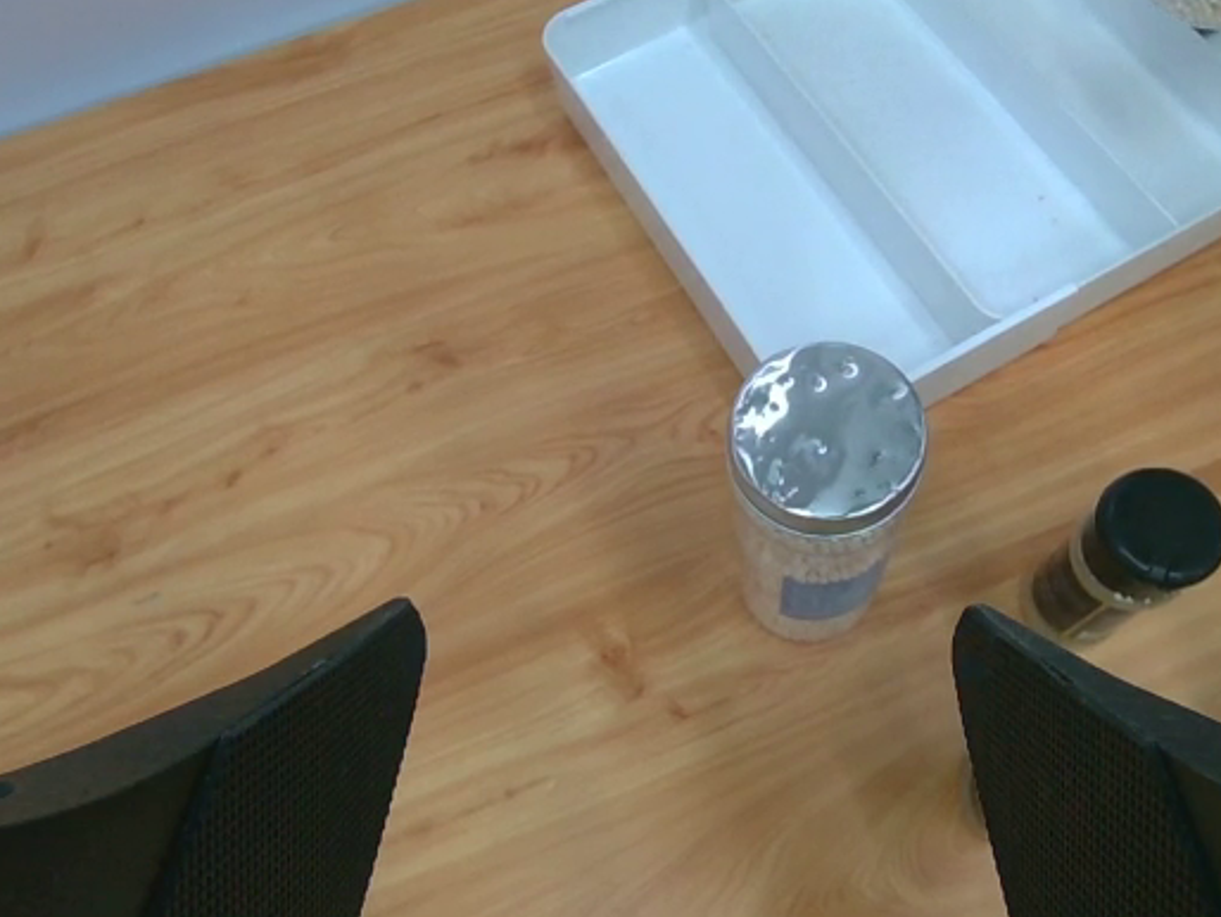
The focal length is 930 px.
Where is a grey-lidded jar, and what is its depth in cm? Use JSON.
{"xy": [827, 419], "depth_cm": 26.6}
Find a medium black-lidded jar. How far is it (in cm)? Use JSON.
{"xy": [1155, 538], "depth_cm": 29.1}
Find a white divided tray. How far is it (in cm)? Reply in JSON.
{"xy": [910, 141], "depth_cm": 47.5}
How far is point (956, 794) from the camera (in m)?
0.37
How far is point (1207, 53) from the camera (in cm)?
45.7
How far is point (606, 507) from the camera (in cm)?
42.2
